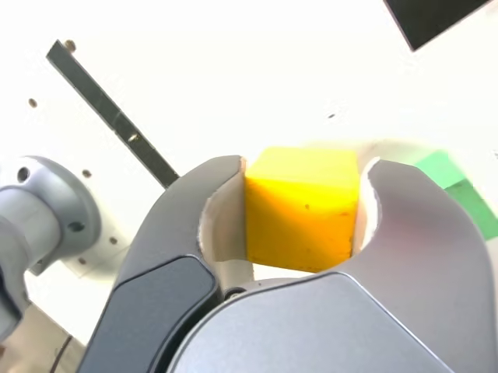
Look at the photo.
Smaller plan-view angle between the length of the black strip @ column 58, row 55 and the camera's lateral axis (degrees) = 50
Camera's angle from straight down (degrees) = 31
